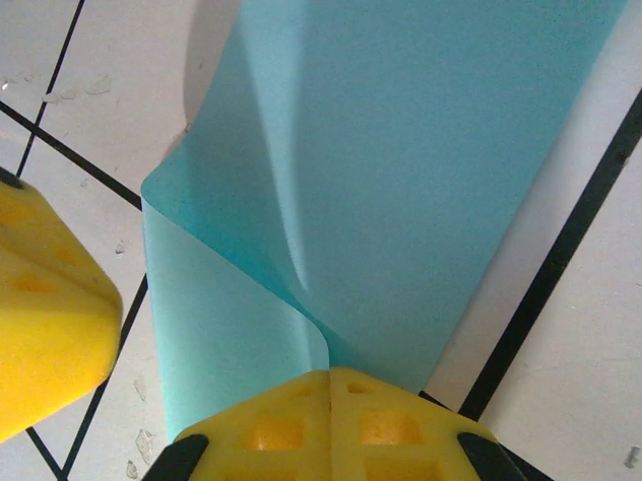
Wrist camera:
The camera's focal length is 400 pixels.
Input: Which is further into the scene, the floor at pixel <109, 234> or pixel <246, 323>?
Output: The floor at pixel <109, 234>
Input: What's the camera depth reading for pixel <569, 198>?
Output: Around 77 mm
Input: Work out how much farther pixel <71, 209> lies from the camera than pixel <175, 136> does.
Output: Around 23 mm
